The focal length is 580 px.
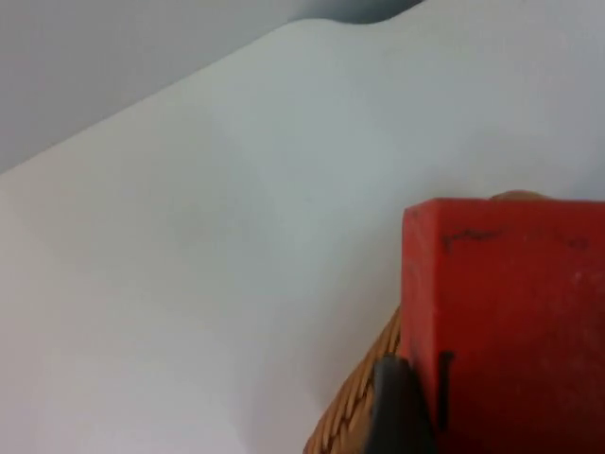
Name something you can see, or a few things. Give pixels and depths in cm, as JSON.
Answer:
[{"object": "red cube", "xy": [510, 323], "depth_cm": 8.9}, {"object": "white desk", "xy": [190, 237], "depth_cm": 34.3}]

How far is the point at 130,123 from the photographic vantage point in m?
0.35

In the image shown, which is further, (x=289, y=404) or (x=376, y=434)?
(x=289, y=404)

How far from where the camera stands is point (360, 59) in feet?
1.17

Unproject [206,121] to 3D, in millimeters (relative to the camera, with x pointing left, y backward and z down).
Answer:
(61, -352, -70)

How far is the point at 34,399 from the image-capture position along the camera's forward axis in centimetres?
33.2

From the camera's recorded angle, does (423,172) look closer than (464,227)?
No

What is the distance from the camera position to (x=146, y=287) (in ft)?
1.11

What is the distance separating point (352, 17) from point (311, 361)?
21.8cm

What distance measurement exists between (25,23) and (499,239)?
231mm

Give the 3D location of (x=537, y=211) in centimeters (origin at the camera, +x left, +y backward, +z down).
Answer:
(-3.5, -8.9, -0.4)

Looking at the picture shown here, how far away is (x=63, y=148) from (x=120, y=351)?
12.7 cm

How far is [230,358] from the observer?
332 mm

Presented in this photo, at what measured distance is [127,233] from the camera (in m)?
0.34

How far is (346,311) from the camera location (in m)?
0.33

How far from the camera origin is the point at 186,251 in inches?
13.45

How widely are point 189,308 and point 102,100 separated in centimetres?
12.8

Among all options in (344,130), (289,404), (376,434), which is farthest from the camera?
(344,130)
